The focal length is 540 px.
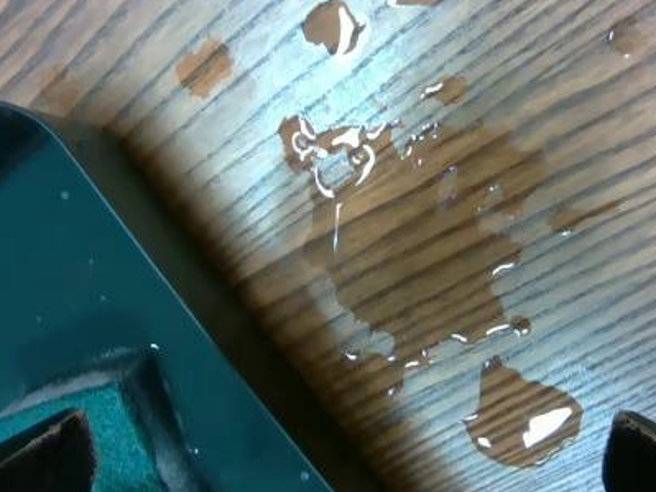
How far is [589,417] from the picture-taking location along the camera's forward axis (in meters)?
0.182

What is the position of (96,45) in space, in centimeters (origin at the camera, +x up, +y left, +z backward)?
(6.6, 7.6, -17.7)

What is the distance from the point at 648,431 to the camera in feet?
0.266

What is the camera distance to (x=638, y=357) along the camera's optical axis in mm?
175

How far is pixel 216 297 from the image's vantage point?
0.565ft

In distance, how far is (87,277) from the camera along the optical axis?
19.3 cm

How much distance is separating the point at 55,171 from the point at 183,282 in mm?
69

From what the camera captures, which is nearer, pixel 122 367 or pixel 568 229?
pixel 568 229

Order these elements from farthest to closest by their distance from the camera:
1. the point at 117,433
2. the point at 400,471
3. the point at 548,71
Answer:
1. the point at 400,471
2. the point at 117,433
3. the point at 548,71

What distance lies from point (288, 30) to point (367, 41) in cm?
2.5

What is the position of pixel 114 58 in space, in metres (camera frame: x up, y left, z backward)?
(0.062, 0.070, -0.178)

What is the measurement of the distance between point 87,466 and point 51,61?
14.1 centimetres

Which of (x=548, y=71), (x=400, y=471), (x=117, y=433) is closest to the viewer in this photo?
(x=548, y=71)

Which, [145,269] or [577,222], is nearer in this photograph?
[577,222]

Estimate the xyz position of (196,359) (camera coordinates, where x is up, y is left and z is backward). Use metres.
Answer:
(-0.041, 0.047, -0.194)

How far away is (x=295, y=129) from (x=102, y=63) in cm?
6.8

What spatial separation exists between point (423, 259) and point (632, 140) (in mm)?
74

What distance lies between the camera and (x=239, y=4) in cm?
16.7

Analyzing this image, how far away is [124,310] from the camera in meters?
0.194

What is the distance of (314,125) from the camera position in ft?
0.566

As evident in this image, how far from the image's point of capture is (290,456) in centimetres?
19.7

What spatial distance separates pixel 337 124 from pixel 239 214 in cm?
4.6
